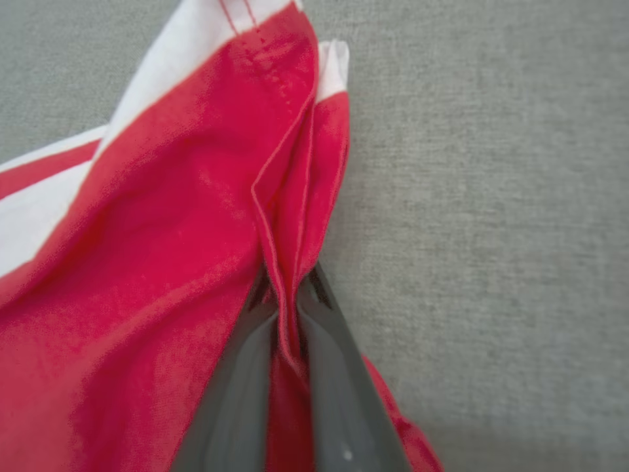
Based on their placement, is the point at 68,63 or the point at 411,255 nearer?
the point at 411,255

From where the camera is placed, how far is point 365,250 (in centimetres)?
9.6

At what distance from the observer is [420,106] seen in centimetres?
10.6

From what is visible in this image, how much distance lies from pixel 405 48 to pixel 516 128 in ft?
0.14

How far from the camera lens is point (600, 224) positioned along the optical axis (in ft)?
0.30

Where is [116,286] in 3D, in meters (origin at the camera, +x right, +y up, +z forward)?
(-0.063, -0.016, 0.098)

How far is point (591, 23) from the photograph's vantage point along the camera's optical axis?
10.9 centimetres

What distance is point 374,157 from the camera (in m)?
0.10

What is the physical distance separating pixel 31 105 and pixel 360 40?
14.0cm

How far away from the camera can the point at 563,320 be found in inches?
3.45

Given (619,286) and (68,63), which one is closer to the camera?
(619,286)

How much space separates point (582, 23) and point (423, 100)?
0.190 feet

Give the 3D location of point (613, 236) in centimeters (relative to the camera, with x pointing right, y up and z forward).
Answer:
(7.8, 0.0, 9.1)

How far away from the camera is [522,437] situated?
0.270 ft

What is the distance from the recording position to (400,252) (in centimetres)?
9.5

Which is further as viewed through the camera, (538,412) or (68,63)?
(68,63)

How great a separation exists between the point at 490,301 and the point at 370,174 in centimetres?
4.7
